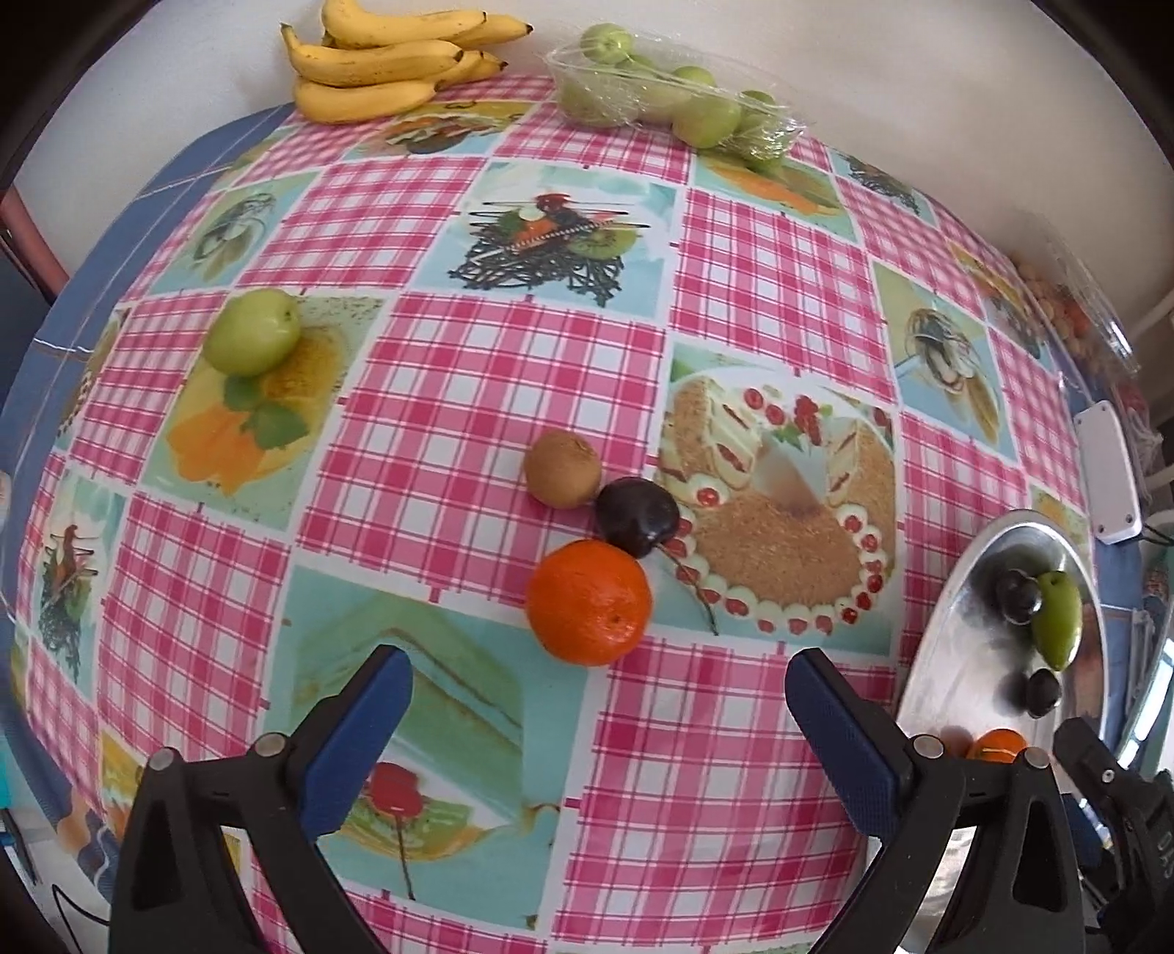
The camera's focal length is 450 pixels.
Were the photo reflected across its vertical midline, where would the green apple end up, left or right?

Right

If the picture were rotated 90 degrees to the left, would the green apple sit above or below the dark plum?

Below

